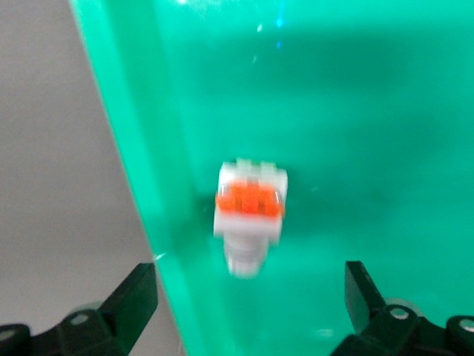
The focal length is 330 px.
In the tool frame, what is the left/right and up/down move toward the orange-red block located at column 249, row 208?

0.2 centimeters left and 3.5 centimeters up.

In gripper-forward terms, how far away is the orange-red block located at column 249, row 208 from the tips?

1.6 centimeters.

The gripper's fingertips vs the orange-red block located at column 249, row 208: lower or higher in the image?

Lower.

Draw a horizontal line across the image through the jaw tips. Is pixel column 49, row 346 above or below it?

Below.

